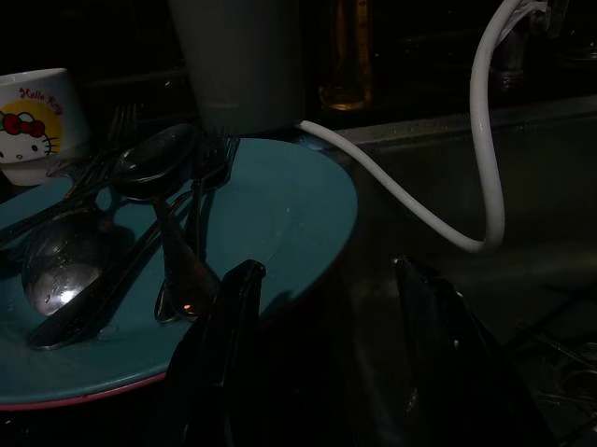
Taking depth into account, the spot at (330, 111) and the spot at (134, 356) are 347 mm apart.
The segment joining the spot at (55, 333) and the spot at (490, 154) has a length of 250 mm.
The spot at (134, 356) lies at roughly 127 mm from the camera.
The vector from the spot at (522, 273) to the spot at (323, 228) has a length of 401 mm.
